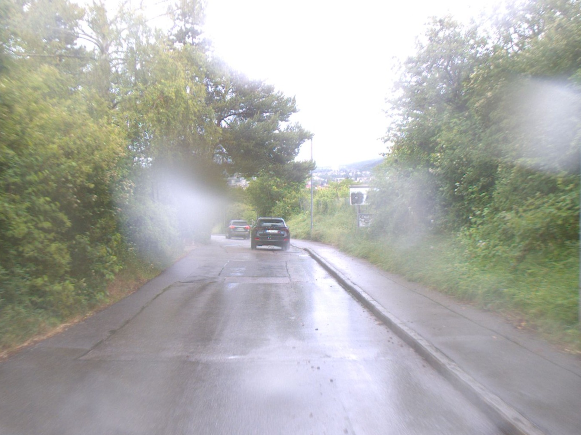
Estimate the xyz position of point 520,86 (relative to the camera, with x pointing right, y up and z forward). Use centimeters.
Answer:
(492, 268, 1487)

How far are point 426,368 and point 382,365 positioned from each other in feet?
1.50

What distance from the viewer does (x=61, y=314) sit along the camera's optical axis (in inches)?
398

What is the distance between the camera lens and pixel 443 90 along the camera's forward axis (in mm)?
18334

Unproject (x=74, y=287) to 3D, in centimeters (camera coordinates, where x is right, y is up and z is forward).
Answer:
(-304, -94, 969)

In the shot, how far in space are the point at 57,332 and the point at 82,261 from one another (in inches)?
125

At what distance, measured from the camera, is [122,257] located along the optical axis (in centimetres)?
1447

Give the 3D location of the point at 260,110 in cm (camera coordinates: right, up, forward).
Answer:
(-165, 561, 3815)

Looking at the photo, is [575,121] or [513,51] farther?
[513,51]

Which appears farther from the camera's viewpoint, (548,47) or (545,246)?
(548,47)

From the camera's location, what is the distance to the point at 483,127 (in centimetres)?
1650

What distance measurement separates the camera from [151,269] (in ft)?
53.4

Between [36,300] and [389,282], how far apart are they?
25.5 feet

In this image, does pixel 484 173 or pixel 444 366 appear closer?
pixel 444 366

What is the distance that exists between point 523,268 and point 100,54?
1334cm

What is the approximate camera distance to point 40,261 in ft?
32.2

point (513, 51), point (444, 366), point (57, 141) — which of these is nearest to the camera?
point (444, 366)

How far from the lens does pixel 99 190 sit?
39.1ft

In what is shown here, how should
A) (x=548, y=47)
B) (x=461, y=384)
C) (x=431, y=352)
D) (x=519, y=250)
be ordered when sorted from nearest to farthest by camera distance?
1. (x=461, y=384)
2. (x=431, y=352)
3. (x=519, y=250)
4. (x=548, y=47)

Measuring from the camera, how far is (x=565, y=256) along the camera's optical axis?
9.78 metres

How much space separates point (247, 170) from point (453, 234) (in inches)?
886

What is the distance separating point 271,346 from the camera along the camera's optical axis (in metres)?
8.43

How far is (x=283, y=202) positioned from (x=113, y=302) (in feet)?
172
